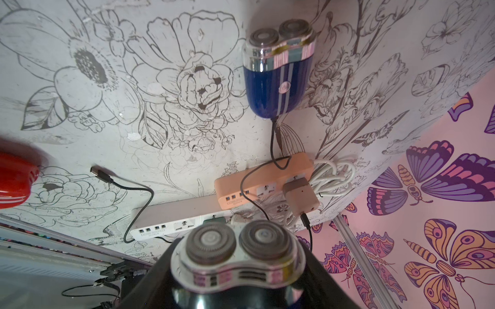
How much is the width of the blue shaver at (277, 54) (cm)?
Around 5.3 centimetres.
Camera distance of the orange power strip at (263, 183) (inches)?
Around 10.5 inches.
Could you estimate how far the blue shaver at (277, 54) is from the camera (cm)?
Around 12.1 centimetres.
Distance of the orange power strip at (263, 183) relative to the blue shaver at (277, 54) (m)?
Around 0.183 metres.
